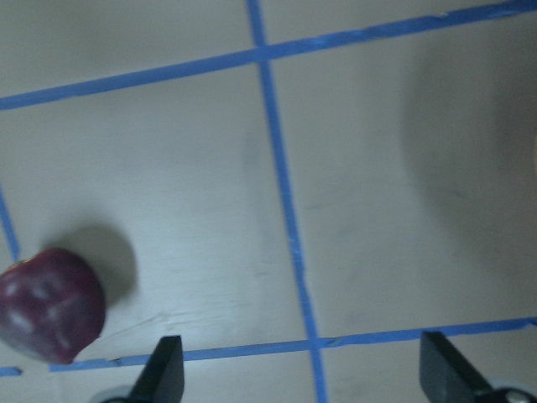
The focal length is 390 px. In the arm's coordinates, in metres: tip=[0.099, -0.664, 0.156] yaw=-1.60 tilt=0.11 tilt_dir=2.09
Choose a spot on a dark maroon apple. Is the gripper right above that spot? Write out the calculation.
Dark maroon apple: pixel (53, 306)
Where the gripper would land: (302, 240)
Offset right in the picture ≈ -0.193 m
Offset up in the picture ≈ -0.044 m
Picture right, in the arm's axes = (cos(yaw), sin(yaw)) = (cos(-1.60), sin(-1.60)) = (-0.029, -1.000)
Picture up, in the arm's axes = (-sin(yaw), cos(yaw)) = (1.000, -0.029)
Move = offset right · picture right + offset up · picture up = -0.193 · (-0.029, -1.000) + (-0.044) · (1.000, -0.029) = (-0.038, 0.194) m
New position = tip + move = (0.099, -0.664) + (-0.038, 0.194) = (0.061, -0.470) m
Length of the move = √((-0.038)² + 0.194²) = 0.198 m
Lined up (within 0.02 m)? 0.198 ≥ 0.02, so no
